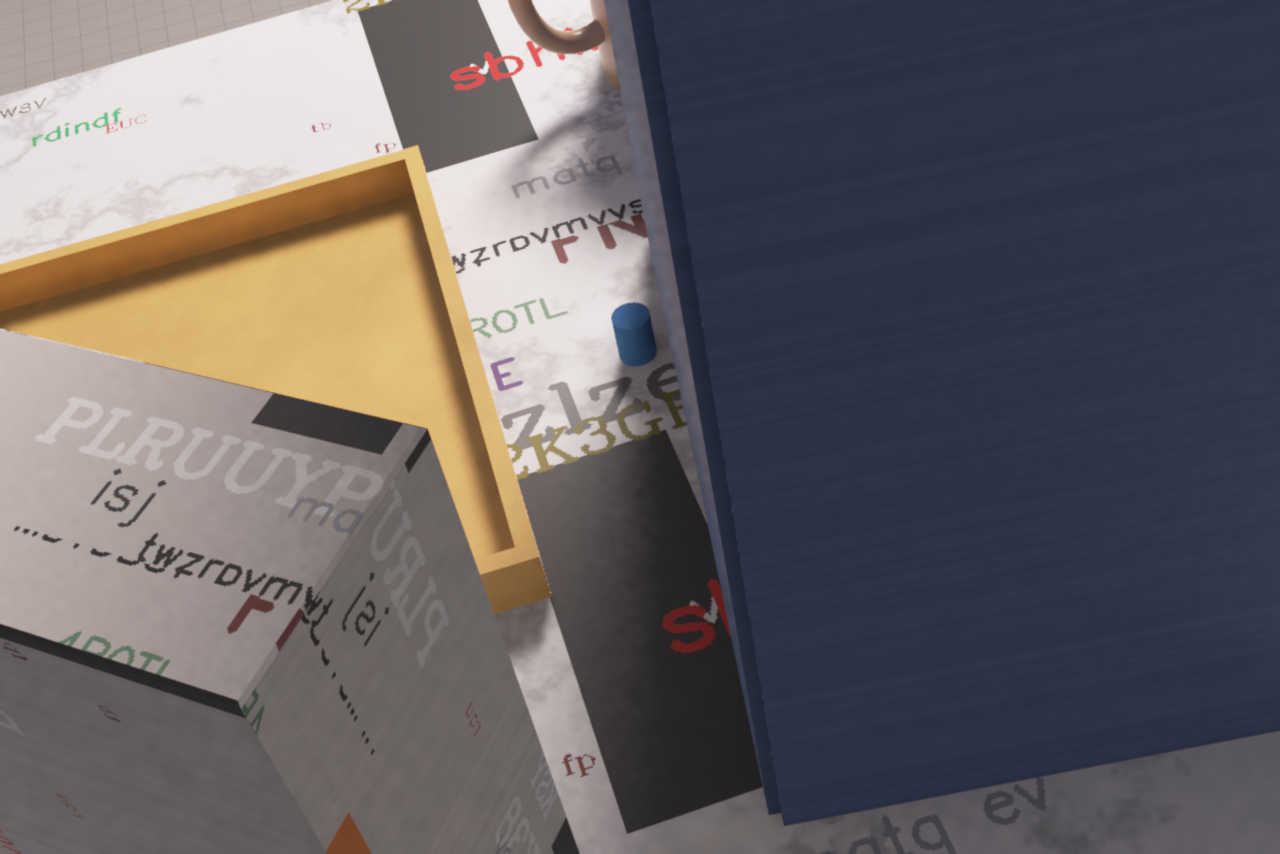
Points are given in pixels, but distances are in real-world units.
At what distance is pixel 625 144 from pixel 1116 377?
1.217 feet

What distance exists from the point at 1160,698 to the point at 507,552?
0.198 m

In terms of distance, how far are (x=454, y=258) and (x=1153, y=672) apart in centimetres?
33.0

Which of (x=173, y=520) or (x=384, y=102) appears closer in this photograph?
(x=173, y=520)

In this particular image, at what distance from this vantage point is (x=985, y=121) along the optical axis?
0.278 metres

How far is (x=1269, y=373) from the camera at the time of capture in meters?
0.334

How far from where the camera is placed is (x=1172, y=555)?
376 millimetres

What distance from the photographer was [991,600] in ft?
1.244

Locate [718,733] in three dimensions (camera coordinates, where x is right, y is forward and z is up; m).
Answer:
(0.023, 0.467, -0.090)

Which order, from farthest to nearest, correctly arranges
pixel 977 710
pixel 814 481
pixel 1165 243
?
pixel 977 710
pixel 814 481
pixel 1165 243

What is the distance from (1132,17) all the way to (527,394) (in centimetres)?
33.7

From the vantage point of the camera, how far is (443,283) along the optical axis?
591 millimetres

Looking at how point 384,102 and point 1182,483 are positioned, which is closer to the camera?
point 1182,483

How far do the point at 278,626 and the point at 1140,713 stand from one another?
26.5 centimetres

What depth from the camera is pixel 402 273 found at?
24.67 inches

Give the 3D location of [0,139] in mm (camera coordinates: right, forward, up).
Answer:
(-298, 741, 134)

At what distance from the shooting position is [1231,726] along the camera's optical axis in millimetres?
436

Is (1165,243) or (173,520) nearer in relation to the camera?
(173,520)

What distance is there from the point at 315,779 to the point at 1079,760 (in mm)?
251

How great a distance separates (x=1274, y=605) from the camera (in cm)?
39.6

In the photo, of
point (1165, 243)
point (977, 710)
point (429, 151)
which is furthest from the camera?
point (429, 151)

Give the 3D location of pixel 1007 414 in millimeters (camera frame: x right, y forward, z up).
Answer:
(77, 333, 3)

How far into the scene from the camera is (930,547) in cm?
36.2
